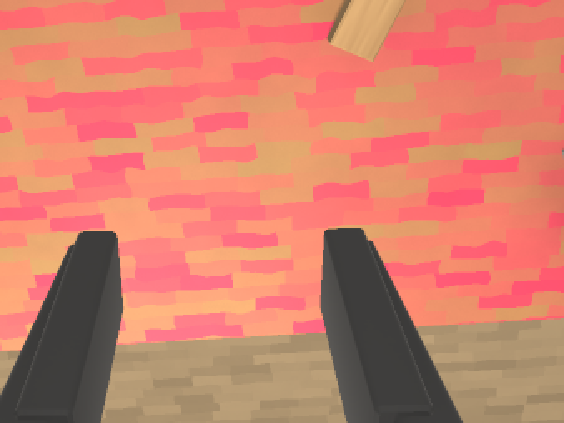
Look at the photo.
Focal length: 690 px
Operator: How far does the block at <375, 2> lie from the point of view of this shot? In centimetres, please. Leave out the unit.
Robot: 37.0
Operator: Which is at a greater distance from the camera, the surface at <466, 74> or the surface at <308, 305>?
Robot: surface at <308, 305>
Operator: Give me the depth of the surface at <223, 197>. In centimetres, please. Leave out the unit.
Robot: 43.8
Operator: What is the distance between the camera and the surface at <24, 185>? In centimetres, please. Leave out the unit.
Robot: 42.3
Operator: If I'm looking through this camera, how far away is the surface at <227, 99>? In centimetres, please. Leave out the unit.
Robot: 40.5
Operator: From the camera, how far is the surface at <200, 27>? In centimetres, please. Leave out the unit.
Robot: 38.3
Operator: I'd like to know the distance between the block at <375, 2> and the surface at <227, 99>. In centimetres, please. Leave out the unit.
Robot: 10.1
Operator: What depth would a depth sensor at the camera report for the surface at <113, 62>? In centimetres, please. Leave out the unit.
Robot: 38.9
